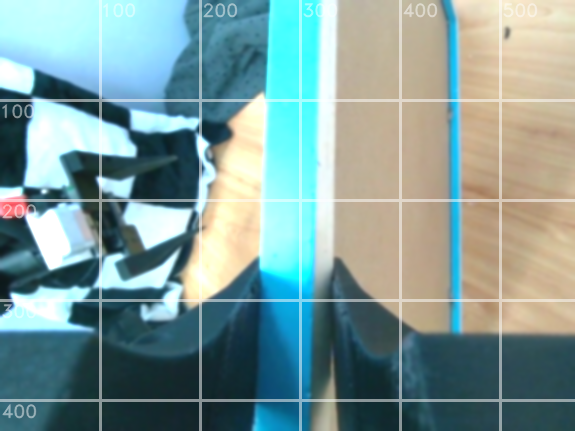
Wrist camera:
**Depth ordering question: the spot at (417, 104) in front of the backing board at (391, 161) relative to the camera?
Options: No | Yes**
No

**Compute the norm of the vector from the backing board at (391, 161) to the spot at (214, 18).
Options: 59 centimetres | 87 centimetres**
59 centimetres

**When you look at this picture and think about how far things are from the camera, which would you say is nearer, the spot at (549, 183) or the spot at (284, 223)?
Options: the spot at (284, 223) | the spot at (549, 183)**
the spot at (284, 223)

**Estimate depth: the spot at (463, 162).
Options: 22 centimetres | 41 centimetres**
41 centimetres

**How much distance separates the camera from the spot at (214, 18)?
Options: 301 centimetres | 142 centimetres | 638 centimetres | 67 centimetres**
67 centimetres

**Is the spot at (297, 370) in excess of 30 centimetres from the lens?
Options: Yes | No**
No

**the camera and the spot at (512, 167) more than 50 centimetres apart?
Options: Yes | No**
No

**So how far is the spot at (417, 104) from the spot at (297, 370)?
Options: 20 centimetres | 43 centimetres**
20 centimetres

